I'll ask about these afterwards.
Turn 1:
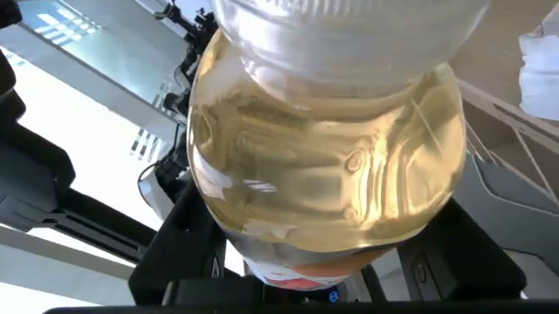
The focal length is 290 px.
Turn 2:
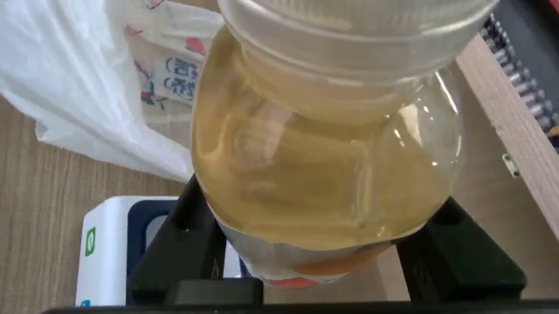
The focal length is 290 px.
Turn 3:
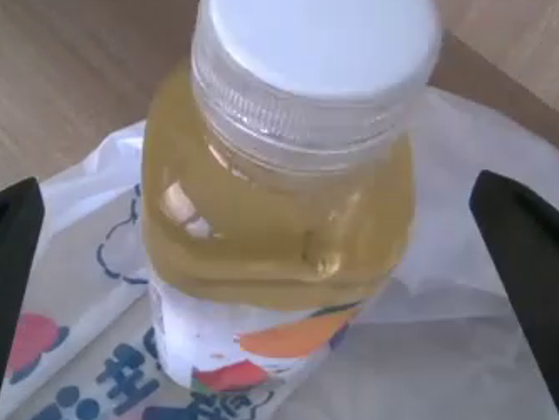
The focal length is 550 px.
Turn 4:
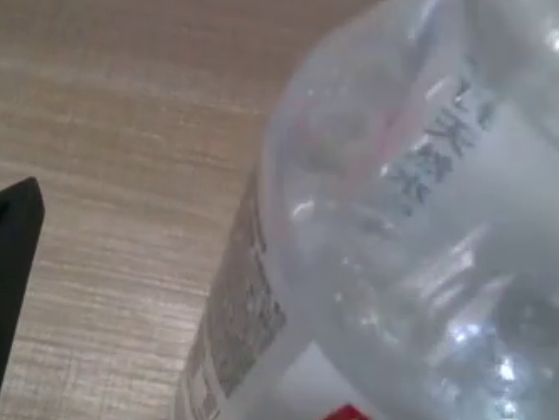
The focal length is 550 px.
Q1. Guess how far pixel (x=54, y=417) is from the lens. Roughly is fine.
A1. ~17 cm

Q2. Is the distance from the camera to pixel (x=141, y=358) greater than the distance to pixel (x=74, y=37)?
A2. no

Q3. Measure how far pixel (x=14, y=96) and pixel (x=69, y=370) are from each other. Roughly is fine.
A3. ~12 cm

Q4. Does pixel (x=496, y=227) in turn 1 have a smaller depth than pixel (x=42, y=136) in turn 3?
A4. no

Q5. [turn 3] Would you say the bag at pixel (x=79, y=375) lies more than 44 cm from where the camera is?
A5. no

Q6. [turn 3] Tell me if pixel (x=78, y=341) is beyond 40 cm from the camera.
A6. no

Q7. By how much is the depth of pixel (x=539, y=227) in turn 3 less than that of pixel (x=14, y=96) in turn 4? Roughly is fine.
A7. 12 cm

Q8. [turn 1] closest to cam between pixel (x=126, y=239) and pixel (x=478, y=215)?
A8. pixel (x=126, y=239)

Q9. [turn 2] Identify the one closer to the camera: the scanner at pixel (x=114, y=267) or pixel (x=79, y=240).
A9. the scanner at pixel (x=114, y=267)

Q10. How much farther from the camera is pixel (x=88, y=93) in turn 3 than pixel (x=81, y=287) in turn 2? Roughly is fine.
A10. 8 cm

